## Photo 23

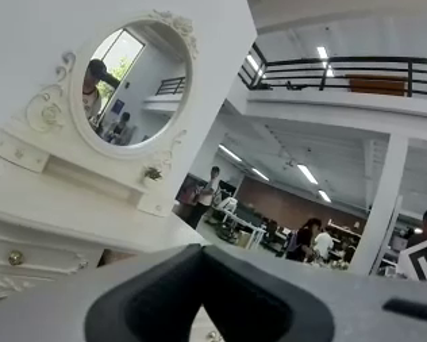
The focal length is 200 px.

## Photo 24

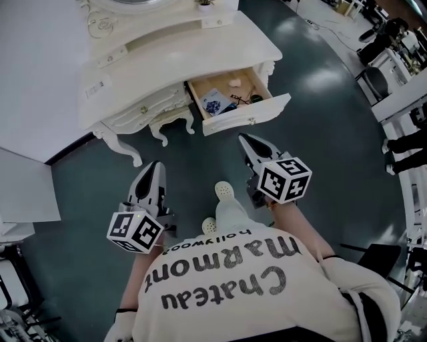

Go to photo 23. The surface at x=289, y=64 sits 347 cm from the camera.
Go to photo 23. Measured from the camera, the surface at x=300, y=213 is 593 cm away.
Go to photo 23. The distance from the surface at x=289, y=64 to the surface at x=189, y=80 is 342 cm.
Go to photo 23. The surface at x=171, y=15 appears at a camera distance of 72 cm.
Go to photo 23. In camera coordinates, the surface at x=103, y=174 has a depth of 66 cm.
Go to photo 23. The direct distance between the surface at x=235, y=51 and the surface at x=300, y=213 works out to 580 cm.
